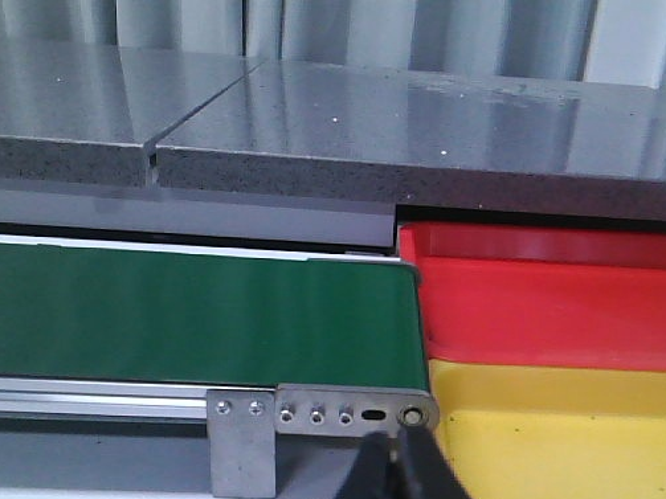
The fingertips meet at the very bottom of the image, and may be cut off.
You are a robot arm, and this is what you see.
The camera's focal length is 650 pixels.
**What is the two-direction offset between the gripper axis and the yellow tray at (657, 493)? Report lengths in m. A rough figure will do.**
In the end effector's frame, pointing the fingers straight at the yellow tray at (657, 493) calls for a shift of 0.14m right and 0.16m down.

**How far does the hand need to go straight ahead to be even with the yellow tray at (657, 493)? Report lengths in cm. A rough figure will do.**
Measured along the approach axis, the fingertips are short of the yellow tray at (657, 493) by 21cm.

